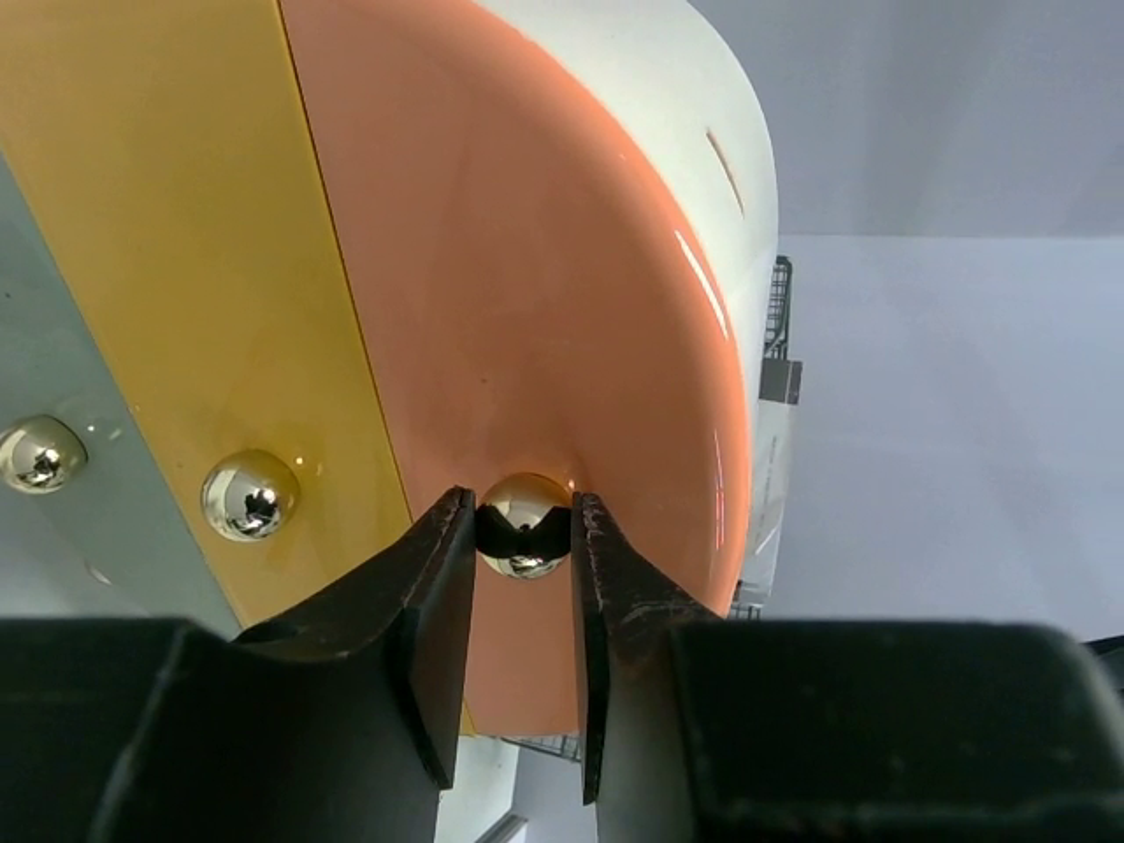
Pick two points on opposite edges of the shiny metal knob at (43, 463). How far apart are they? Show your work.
True size ≈ 2.2 cm
Endpoints: (43, 417), (43, 494)
Size in pixels = 494 − 417 = 77 px
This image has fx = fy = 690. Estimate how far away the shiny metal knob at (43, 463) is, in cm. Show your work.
Distance from the camera = focal length × true size / size in pixels = 690 × 2.2 / 77 = 19.7 cm
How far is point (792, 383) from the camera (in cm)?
48.9
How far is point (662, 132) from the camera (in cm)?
13.1
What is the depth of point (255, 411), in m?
0.17
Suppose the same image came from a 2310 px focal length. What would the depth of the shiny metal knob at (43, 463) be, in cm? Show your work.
Distance from the camera = focal length × true size / size in pixels = 2310 × 2.2 / 77 = 66.0 cm
